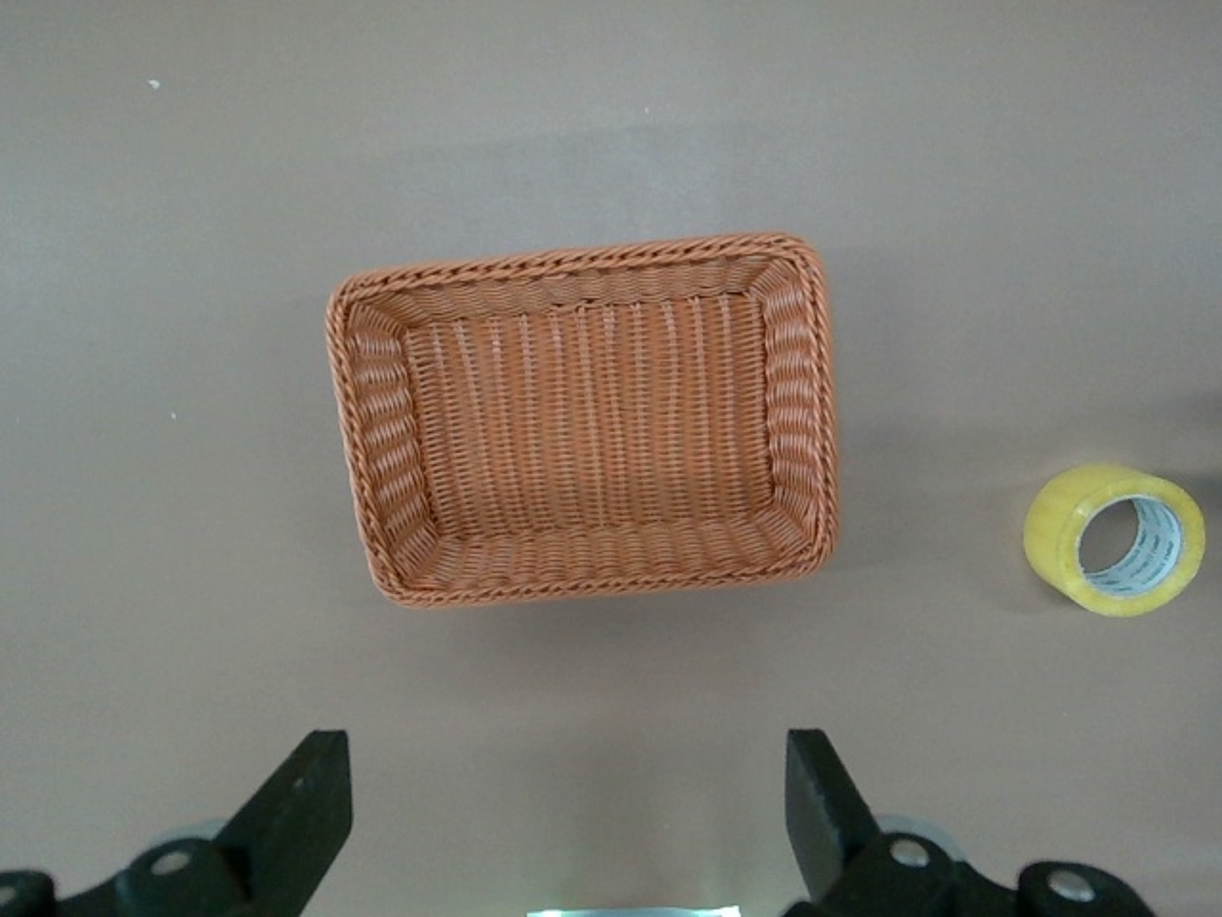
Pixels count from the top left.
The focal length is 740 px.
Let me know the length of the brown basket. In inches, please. 13.4 inches
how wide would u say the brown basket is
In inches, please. 9.4 inches
